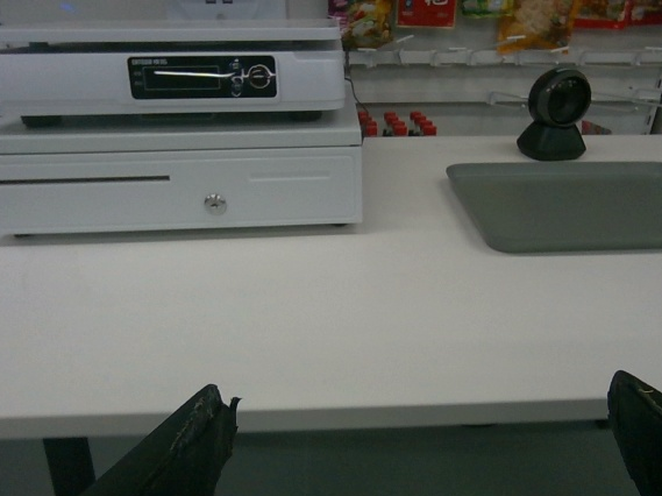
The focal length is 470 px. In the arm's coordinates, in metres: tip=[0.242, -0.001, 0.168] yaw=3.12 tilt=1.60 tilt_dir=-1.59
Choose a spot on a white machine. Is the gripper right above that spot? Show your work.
White machine: pixel (165, 76)
Where the gripper would land: below the image
Error right in the image ≈ -0.197 m
Error up in the image ≈ 0.399 m
Image right, in the arm's axes = (cos(yaw), sin(yaw)) = (cos(3.12), sin(3.12)) = (-1.000, 0.022)
Image up, in the arm's axes = (-sin(yaw), cos(yaw)) = (-0.022, -1.000)
Move = error right * image right + error up * image up = -0.197 * (-1.000, 0.022) + 0.399 * (-0.022, -1.000) = (0.188, -0.403) m
New position = tip + move = (0.242, -0.001) + (0.188, -0.403) = (0.430, -0.404) m
Length of the move = sqrt(0.188^2 + (-0.403)^2) = 0.445 m
Lined up (within 0.02 m)? 0.445 >= 0.02, so no
